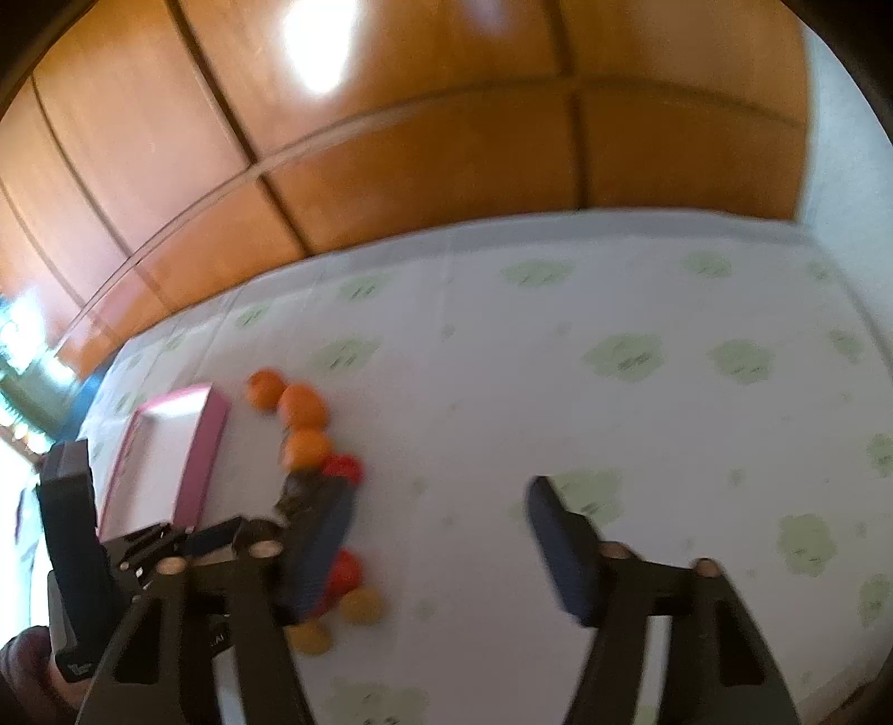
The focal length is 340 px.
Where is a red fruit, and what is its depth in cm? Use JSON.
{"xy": [342, 464], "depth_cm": 21.8}
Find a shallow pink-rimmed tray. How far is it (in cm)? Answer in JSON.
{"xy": [159, 479], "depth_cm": 27.8}
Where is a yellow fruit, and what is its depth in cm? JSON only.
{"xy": [361, 605], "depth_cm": 16.2}
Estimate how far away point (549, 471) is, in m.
0.201
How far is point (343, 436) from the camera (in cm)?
25.6
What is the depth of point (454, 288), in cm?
31.9
